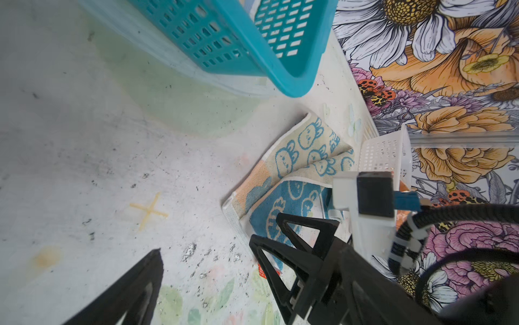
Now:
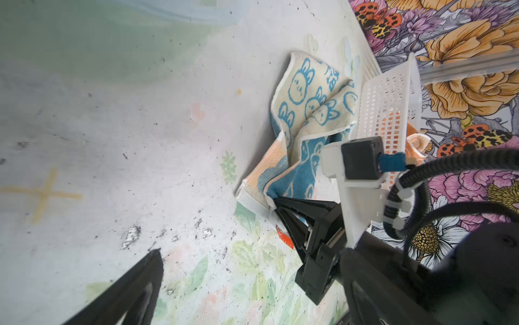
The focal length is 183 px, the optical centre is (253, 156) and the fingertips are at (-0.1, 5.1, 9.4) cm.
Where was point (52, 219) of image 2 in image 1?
[149, 230]
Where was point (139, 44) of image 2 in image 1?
[218, 111]
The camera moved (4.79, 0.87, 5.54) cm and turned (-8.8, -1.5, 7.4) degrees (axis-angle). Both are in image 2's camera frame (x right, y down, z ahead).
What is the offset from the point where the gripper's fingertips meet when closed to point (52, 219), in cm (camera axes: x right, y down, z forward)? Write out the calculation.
Same point in image 1: (149, 230)
Lens distortion: small
Without the rotation = (149, 230) rotated by (8.8, 1.5, -7.4) degrees = (168, 210)
Shift in x = 168 − 52 = 116 px
Pixels from centre = 168 − 253 = -85 px
Depth = (focal length × move right − pixels from centre × move ahead) ÷ shift = (183 × 4.79 − (-85) × 5.54) ÷ 116 = (876.57 − (-470.9)) ÷ 116 = 1347.47 ÷ 116 = 11.6 cm
Right of the camera ≈ -12.7 cm
Down from the camera ≈ 3.8 cm
Offset = (right, down, depth) − fingertips = (-12.7, 3.8, 11.6) − (-0.1, 5.1, 9.4) = (-12.6, -1.3, 2.2) cm
Between the fingers? no
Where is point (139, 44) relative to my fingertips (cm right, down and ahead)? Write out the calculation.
Same point in image 1: (218, 111)
Lens distortion: small
Without the rotation = (218, 111) rotated by (8.8, 1.5, -7.4) degrees = (214, 85)
Shift in x = 214 − 139 = 75 px
Pixels from centre = 214 − 253 = -39 px
Depth = (focal length × move right − pixels from centre × move ahead) ÷ shift = (183 × 4.79 − (-39) × 5.54) ÷ 75 = (876.57 − (-216.06)) ÷ 75 = 1092.63 ÷ 75 = 14.6 cm
Right of the camera ≈ -9.1 cm
Down from the camera ≈ -8.4 cm
Offset = (right, down, depth) − fingertips = (-9.1, -8.4, 14.6) − (-0.1, 5.1, 9.4) = (-9.0, -13.5, 5.2) cm
Between the fingers? no
